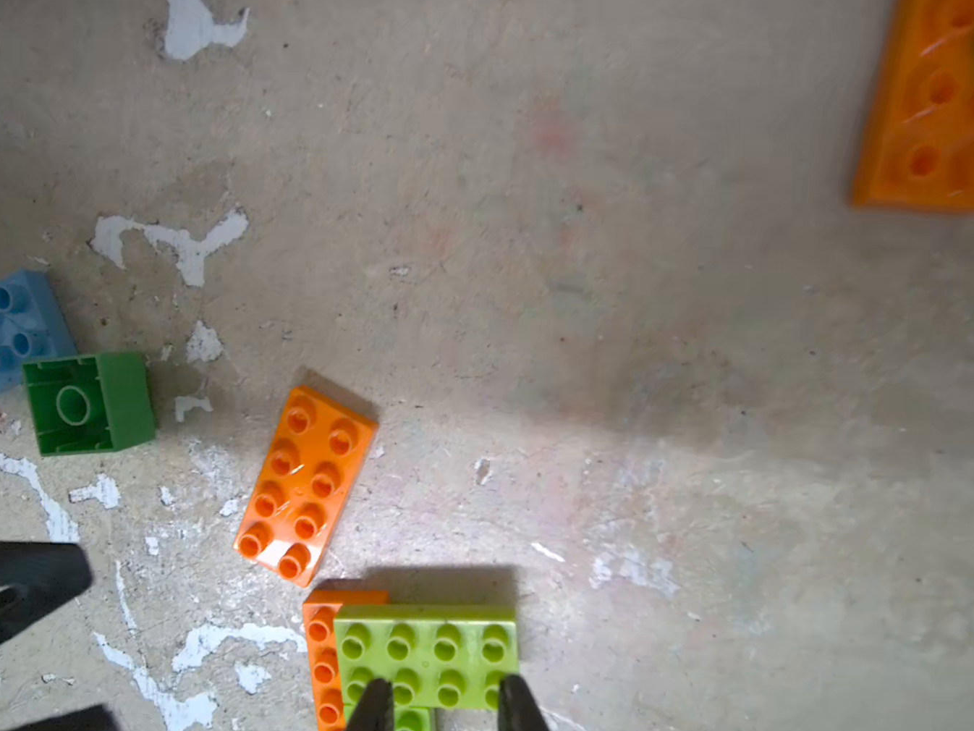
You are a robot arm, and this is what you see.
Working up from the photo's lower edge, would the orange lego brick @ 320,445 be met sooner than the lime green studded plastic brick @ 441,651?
no
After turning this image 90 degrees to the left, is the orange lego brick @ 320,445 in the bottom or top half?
bottom
